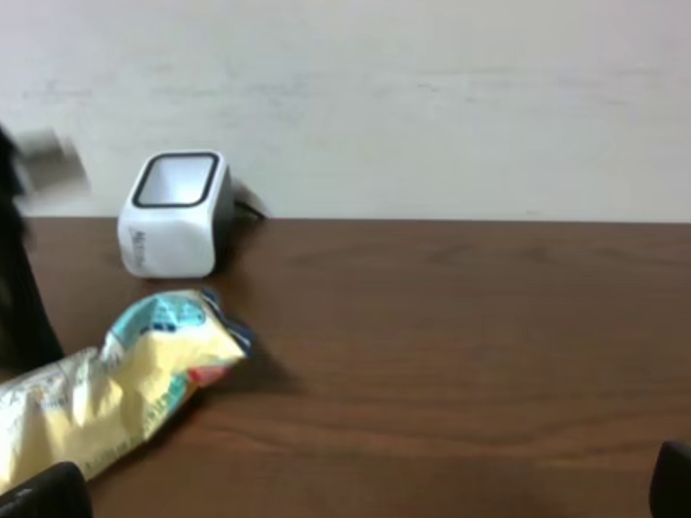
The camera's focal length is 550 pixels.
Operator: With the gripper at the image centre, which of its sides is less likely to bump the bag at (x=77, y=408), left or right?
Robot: right
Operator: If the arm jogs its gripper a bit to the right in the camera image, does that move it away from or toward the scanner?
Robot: away from
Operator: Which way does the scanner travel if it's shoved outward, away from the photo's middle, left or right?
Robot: left
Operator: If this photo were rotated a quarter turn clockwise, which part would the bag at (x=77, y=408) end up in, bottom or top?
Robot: top
